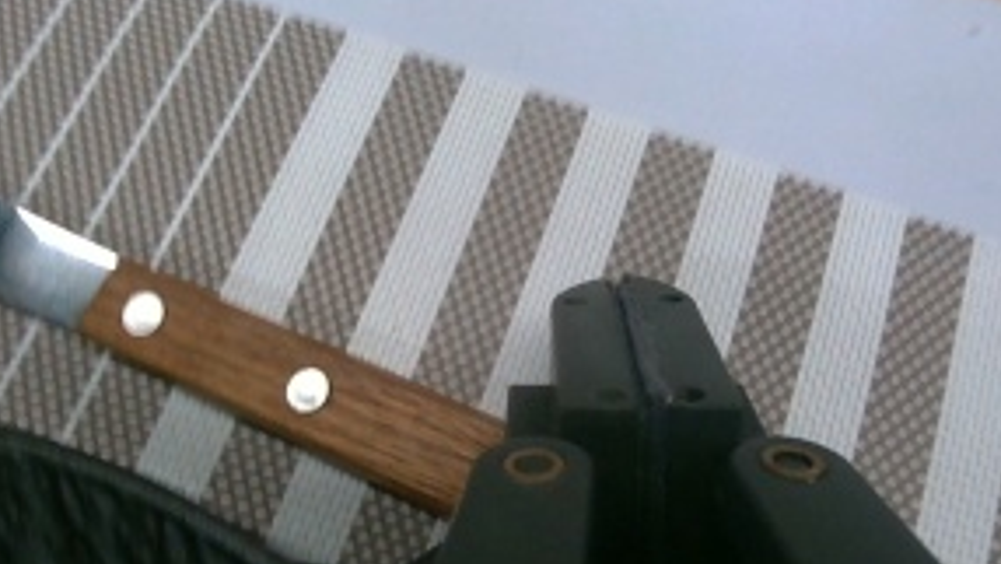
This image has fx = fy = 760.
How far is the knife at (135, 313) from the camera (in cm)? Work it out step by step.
True size: about 1.3 cm
Endpoints: (116, 356), (155, 270)
Size in pixels = sqrt((155 - 116)^2 + (356 - 270)^2) = 94 px
Depth = focal length * true size / size in pixels = 760 * 1.3 / 94 = 10.5 cm
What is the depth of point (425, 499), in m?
0.103
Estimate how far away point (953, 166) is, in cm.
13.1
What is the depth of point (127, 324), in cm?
10.8
